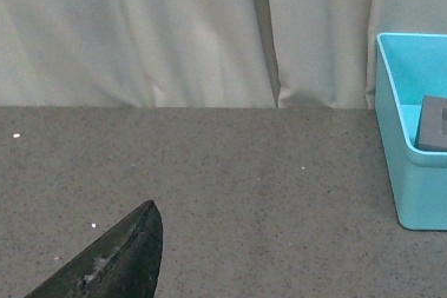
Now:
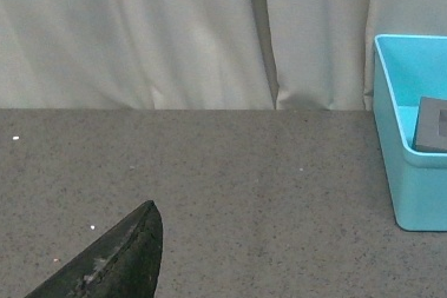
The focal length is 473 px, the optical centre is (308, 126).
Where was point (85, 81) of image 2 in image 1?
[86, 79]
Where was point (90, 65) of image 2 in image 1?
[91, 62]
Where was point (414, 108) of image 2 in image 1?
[417, 107]
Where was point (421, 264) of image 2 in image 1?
[424, 263]
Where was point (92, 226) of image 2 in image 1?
[93, 224]
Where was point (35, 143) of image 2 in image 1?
[36, 140]
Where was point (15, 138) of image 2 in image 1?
[16, 136]
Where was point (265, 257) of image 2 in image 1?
[267, 256]
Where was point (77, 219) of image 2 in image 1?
[78, 217]
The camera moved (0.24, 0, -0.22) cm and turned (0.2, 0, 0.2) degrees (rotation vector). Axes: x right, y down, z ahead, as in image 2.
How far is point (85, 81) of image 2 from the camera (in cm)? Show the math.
Match in image 1: (86, 79)
Lens distortion: small
With the camera's turn undone = (86, 79) rotated by (-0.2, 0, -0.2) degrees = (86, 81)
Disparity in x = 86 - 85 = 1 px, too small to triangulate
Depth ~ 59.5 cm
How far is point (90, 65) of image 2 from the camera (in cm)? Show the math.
Match in image 1: (91, 62)
Lens distortion: small
With the camera's turn undone = (91, 62) rotated by (-0.2, 0, -0.2) degrees = (91, 64)
Disparity in x = 91 - 90 = 1 px, too small to triangulate
Depth ~ 58.5 cm
